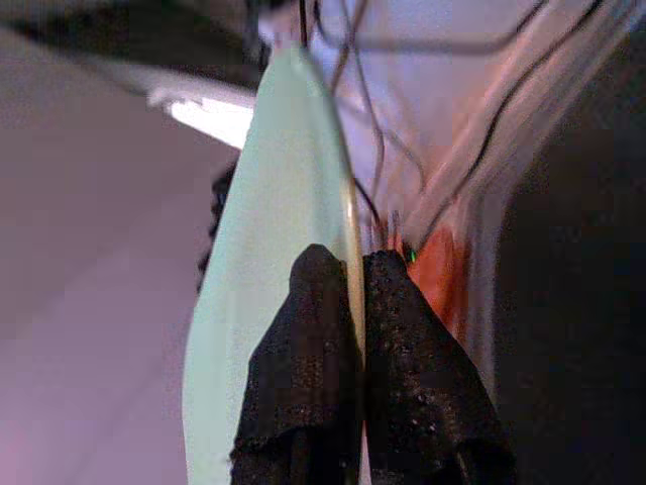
Checking the spot at pixel (447, 417) against the spot at pixel (392, 225), the farther from the camera turns out to be the spot at pixel (392, 225).
Checking the spot at pixel (612, 62) against the spot at pixel (267, 82), the farther from the camera turns out to be the spot at pixel (612, 62).
Checking the spot at pixel (466, 240) against the spot at pixel (369, 276), the farther from the camera turns out to be the spot at pixel (466, 240).
The camera sees the spot at pixel (581, 102) at a depth of 33.5 centimeters.
The distance from the spot at pixel (447, 417) to the spot at pixel (612, 62) is 36.8 centimeters.
